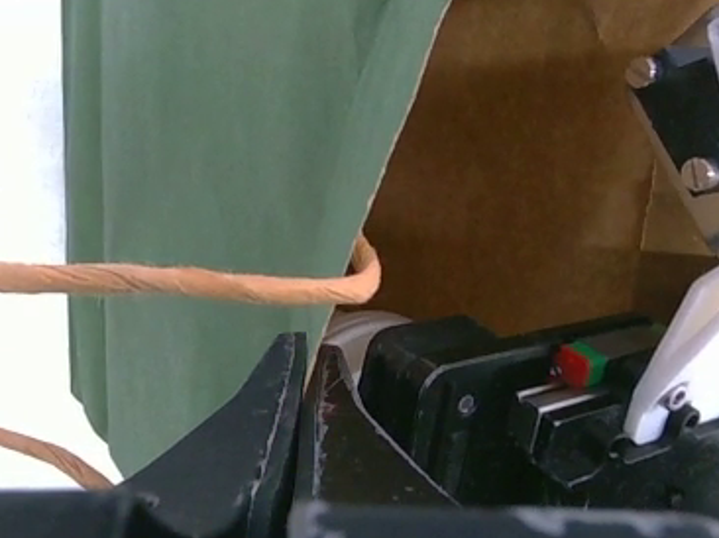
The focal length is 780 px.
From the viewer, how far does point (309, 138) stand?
0.150m

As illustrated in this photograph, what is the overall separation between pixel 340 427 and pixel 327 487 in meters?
0.019

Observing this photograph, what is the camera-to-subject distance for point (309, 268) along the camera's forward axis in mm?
148

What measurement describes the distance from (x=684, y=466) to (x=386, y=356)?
0.192 feet

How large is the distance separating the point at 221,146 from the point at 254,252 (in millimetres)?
30

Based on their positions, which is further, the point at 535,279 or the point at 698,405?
the point at 535,279

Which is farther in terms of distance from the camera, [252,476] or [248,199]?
[248,199]

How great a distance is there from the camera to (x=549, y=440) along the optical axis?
12.8cm

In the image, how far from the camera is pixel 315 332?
13.8 centimetres

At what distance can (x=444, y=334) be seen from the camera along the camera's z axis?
0.138 metres

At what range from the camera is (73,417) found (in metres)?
0.368

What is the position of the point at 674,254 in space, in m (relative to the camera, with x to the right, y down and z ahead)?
(0.084, -0.004, 0.208)

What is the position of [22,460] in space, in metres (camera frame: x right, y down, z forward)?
(-0.160, 0.091, 0.361)

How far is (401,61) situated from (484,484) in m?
0.076

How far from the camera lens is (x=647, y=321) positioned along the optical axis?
152 mm

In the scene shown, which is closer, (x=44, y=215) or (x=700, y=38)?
(x=700, y=38)

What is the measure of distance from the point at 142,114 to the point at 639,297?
0.151 meters

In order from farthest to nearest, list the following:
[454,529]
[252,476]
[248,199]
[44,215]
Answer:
[44,215] → [248,199] → [252,476] → [454,529]

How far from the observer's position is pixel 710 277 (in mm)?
124

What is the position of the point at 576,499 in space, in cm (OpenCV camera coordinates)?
(3.6, 3.8, 13.0)

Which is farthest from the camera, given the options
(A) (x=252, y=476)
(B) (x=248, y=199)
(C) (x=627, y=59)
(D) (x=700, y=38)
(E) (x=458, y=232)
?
(E) (x=458, y=232)

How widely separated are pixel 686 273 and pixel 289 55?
0.121 metres

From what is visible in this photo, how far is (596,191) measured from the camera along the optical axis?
228mm
